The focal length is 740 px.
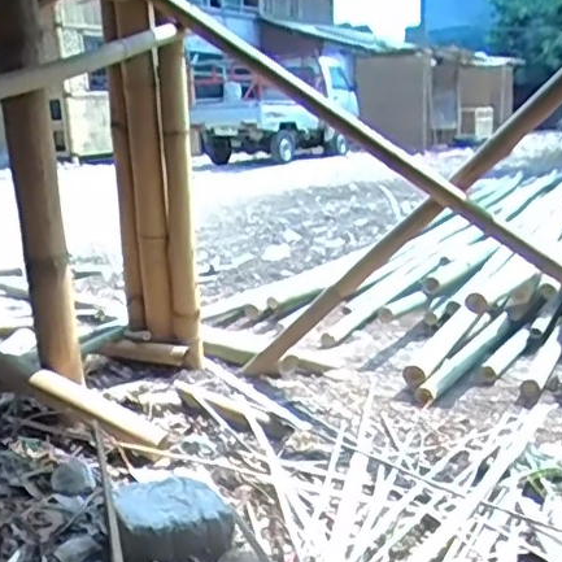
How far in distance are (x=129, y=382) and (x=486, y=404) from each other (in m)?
1.078

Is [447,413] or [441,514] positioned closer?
[441,514]

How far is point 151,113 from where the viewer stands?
2.095 meters

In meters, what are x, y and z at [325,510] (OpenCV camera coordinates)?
(0.093, 0.486, 1.545)

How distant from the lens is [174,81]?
2024 millimetres

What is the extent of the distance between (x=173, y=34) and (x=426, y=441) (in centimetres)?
121.6

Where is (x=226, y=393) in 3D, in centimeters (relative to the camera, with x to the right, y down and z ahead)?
(-15.3, 31.8, 205.9)

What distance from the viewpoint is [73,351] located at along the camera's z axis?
5.978 ft

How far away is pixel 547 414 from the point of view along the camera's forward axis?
7.035ft

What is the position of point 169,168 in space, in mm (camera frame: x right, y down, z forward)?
(-325, -328, 2155)

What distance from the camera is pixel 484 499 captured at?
1.558 metres

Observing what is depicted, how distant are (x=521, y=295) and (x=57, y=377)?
71.58 inches

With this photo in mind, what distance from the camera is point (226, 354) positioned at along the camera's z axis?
7.763ft

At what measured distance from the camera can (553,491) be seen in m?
1.665

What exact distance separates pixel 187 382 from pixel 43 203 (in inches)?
29.19

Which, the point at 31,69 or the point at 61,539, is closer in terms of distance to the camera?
the point at 61,539

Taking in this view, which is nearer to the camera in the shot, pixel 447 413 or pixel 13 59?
pixel 13 59

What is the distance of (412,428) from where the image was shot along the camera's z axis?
1999 millimetres

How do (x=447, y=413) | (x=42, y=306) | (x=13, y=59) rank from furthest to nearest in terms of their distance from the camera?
1. (x=447, y=413)
2. (x=42, y=306)
3. (x=13, y=59)

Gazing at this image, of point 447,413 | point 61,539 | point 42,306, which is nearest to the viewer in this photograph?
point 61,539

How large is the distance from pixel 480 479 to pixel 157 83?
1.322m

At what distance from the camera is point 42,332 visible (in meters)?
1.787

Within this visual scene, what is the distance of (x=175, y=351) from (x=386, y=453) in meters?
0.737
